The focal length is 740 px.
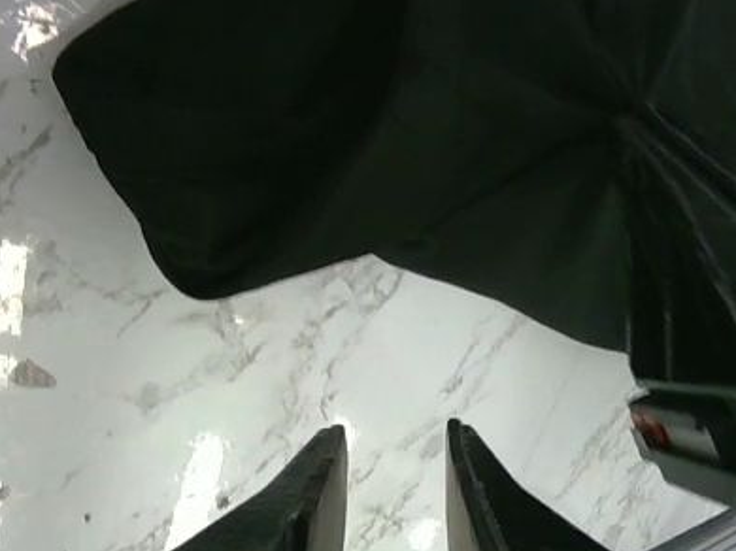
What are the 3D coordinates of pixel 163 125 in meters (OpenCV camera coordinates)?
(-0.042, -0.030, 0.156)

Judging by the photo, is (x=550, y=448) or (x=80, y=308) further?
(x=550, y=448)

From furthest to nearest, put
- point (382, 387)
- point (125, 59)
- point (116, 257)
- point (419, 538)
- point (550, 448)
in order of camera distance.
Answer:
point (550, 448) > point (419, 538) > point (382, 387) > point (116, 257) > point (125, 59)

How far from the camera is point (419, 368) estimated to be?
0.262 m

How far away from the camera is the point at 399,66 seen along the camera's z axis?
176 millimetres

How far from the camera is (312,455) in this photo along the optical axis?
122 millimetres

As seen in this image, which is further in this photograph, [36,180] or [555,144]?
[555,144]

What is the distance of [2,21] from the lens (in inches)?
5.40

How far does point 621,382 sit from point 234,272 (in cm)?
26.9

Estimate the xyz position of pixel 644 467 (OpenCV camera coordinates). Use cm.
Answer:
(18.1, 12.5, 46.7)

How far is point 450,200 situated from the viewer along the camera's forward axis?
205mm

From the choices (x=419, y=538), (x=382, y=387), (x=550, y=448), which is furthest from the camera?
(x=550, y=448)

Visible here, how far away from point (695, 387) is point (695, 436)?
12 mm

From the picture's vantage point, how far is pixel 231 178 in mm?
168

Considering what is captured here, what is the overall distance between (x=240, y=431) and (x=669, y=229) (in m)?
0.135

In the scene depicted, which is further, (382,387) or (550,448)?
(550,448)

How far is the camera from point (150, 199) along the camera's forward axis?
0.158 metres

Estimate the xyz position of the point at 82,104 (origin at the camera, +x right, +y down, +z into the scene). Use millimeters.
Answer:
(-54, -32, 146)

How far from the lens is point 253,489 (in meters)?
0.237

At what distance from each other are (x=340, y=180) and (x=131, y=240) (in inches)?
1.96

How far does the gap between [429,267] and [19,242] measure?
0.109m

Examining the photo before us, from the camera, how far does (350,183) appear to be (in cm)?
17.9

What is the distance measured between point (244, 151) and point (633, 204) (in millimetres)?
112
